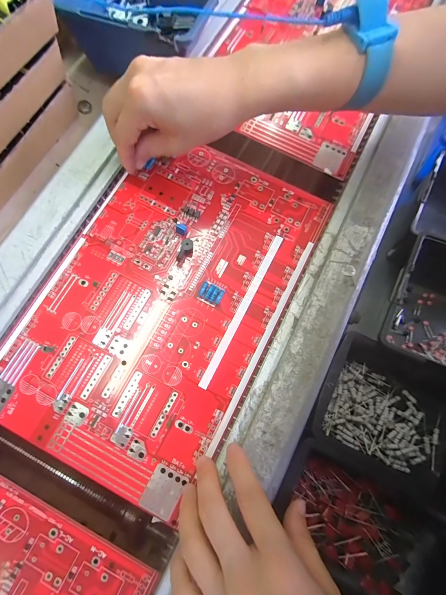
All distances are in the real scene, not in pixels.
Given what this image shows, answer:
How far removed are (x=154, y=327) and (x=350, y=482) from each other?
0.219 metres

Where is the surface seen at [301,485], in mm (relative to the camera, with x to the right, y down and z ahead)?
(67, 166, 250)

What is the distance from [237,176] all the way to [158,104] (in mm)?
107

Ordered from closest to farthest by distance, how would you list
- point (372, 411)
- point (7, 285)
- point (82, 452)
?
point (82, 452), point (7, 285), point (372, 411)

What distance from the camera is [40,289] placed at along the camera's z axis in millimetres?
246

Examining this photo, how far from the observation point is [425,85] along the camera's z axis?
251mm

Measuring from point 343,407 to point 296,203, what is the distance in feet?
0.656

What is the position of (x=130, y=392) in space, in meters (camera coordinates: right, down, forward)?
(-0.078, 0.080, 0.229)

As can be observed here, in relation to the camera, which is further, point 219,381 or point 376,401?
point 376,401

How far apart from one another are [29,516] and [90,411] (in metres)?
0.084

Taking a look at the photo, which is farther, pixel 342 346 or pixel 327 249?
pixel 327 249

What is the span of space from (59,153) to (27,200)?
0.062 m

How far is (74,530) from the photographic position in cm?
18.8

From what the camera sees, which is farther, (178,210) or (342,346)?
(178,210)

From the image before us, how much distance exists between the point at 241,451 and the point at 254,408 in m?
0.035

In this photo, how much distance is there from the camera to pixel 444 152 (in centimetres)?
33.5

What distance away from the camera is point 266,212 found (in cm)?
30.2

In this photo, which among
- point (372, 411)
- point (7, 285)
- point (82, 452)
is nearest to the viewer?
point (82, 452)

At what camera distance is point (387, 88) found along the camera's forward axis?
0.829 ft

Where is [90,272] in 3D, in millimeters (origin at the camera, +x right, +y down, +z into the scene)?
(-122, -20, 258)

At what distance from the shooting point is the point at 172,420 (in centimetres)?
22.5

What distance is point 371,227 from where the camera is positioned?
293mm

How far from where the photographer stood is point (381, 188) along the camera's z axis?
310 millimetres
